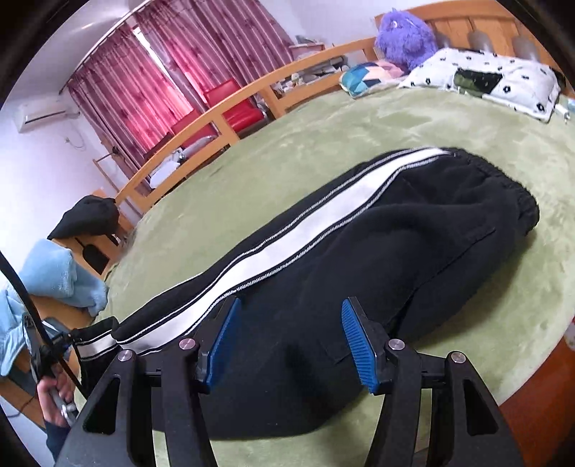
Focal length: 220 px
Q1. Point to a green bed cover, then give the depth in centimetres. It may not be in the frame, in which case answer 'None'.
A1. (251, 179), 61.0 cm

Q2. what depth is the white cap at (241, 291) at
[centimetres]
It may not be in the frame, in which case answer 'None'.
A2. None

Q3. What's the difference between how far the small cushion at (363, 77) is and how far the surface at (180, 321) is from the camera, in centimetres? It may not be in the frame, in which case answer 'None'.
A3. 44.0 cm.

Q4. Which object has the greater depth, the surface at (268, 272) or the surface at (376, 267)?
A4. The surface at (268, 272).

